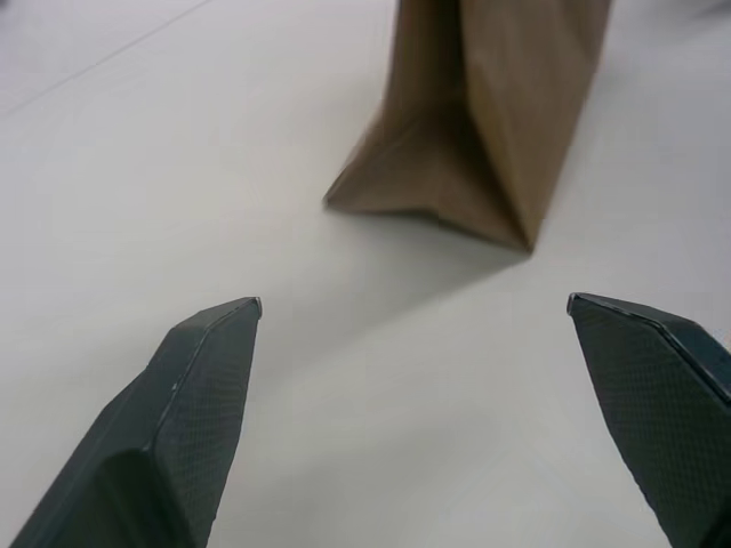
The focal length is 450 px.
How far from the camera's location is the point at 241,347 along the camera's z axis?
3.44 inches

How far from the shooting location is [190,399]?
0.212 ft

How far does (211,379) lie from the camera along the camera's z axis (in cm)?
7.2

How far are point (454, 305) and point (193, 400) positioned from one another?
0.415ft

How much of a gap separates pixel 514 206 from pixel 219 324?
0.141m

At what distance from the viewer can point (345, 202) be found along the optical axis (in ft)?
0.673

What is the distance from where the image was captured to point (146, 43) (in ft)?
0.953

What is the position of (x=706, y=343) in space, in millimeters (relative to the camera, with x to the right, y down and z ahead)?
(53, 10, 68)

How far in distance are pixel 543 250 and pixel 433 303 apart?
2.14 inches

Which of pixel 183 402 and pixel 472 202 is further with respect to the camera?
pixel 472 202

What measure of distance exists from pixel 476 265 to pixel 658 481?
12.3 centimetres

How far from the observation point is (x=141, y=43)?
290mm

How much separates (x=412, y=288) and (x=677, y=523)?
125 mm

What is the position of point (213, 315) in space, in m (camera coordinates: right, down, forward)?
(-0.028, 0.007, 0.082)

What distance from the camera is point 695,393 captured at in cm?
6.3

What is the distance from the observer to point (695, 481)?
6.4cm

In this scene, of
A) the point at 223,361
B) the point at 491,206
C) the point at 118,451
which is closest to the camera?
the point at 118,451

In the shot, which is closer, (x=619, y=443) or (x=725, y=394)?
(x=725, y=394)

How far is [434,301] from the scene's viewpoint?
0.584 feet

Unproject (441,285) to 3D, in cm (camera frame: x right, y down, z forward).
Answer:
(3.1, 0.3, 18.3)

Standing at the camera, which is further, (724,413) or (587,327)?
(587,327)

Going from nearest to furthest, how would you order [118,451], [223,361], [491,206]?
1. [118,451]
2. [223,361]
3. [491,206]
